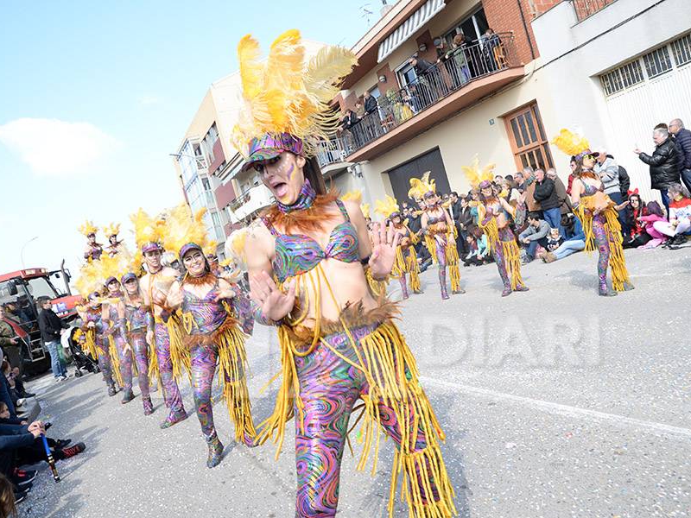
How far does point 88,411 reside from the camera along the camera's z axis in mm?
7955

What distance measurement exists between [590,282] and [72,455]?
22.8 ft

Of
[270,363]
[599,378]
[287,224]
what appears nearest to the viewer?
[287,224]

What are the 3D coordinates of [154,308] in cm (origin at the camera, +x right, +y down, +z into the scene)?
(-207, 54, 557)

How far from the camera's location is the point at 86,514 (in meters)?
4.00

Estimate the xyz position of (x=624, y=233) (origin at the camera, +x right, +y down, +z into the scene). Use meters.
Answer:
(5.05, -0.46, 9.48)

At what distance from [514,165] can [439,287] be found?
5.98 metres

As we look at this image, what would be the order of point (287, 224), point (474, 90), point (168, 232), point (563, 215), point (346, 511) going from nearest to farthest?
point (287, 224)
point (346, 511)
point (168, 232)
point (563, 215)
point (474, 90)

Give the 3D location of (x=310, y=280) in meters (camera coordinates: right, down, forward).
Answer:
(-0.15, 0.09, 2.25)

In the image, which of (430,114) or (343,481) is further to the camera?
(430,114)

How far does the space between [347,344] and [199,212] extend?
3.96 metres

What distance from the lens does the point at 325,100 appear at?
8.20 ft

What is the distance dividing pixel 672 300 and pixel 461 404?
300 centimetres

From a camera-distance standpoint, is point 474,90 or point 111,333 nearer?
point 111,333

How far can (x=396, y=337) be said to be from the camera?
2333mm

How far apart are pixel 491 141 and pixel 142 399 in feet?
39.9

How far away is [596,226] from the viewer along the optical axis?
6.36 meters

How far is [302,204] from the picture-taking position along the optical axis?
231 cm

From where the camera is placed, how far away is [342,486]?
327 centimetres

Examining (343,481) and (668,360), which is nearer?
(343,481)

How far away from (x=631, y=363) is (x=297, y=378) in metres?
3.04

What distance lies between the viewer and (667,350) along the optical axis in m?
4.16

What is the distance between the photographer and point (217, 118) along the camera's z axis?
1329 inches
